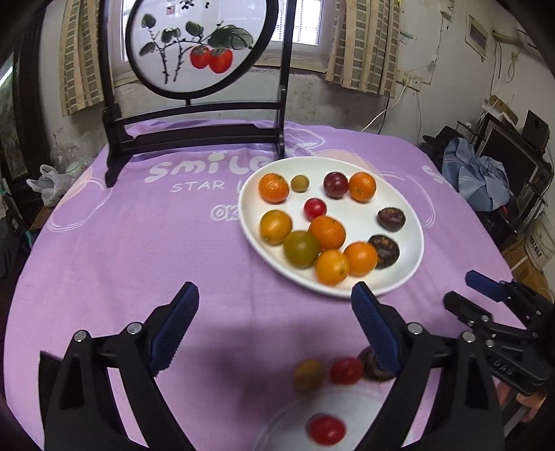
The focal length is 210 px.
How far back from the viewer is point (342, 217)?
295 millimetres

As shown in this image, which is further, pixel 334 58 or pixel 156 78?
pixel 334 58

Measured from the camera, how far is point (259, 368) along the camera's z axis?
159mm

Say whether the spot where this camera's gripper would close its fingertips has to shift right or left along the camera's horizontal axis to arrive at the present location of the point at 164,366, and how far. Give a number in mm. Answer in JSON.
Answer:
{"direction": "left", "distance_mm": 44}

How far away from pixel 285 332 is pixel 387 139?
1.850 feet

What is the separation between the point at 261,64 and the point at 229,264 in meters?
0.918

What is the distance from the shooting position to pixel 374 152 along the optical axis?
434 millimetres

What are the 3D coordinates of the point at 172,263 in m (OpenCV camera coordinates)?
(-0.117, 0.040, 0.223)

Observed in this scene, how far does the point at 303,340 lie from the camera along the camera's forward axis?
18.0 centimetres

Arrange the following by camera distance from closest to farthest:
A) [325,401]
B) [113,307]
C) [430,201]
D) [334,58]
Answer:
[325,401]
[113,307]
[430,201]
[334,58]

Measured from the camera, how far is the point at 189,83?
28.5 cm

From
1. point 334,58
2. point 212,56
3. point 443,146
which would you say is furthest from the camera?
point 443,146

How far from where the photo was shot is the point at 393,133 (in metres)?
0.996

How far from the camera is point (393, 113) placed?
0.913 metres

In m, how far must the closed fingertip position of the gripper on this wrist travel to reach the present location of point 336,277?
0.085

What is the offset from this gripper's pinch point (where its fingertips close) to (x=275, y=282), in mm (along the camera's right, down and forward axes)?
(1, 22, 91)

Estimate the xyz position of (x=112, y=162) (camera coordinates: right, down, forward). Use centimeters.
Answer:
(-32.4, -13.3, 32.1)

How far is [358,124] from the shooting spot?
0.986 metres

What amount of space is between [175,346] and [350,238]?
243mm

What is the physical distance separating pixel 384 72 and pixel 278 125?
723 millimetres

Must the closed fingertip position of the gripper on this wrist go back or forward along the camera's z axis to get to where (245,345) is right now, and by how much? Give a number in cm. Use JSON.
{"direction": "forward", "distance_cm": 4.3}

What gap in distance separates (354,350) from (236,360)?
4.43 inches

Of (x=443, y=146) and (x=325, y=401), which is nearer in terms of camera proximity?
(x=325, y=401)

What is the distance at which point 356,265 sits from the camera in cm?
20.7

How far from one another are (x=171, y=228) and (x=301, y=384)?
233 mm

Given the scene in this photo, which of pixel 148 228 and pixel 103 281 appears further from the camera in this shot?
pixel 148 228

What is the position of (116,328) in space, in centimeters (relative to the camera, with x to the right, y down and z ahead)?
(-16.5, 10.4, 15.9)
